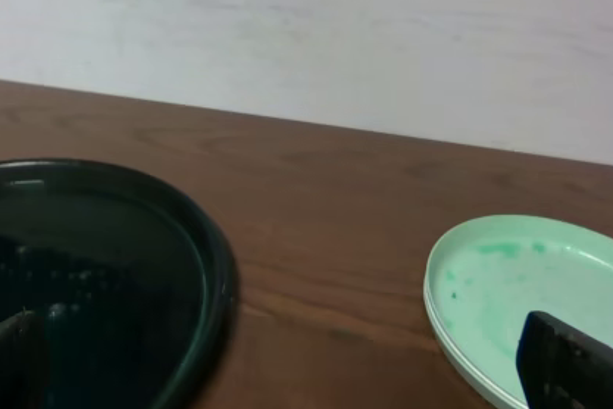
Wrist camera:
Prompt: Tell me the gap between the fingertips and the top plate @ (x=516, y=264).
Response: About 13 in.

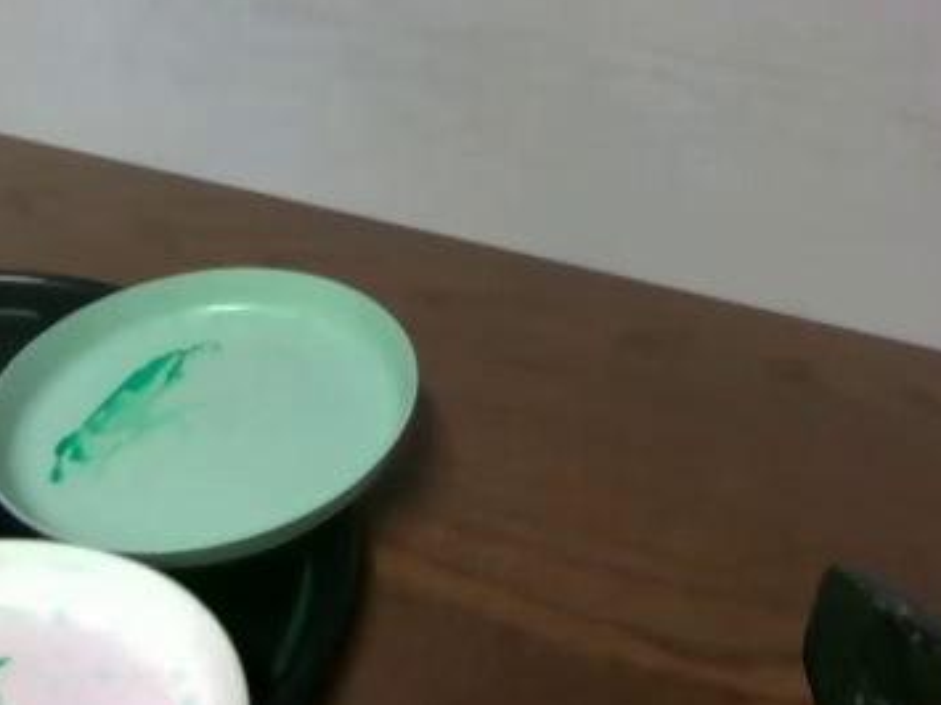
Prompt: Tell me the gap between the fingertips and the top plate @ (x=197, y=417).
Response: About 11 in.

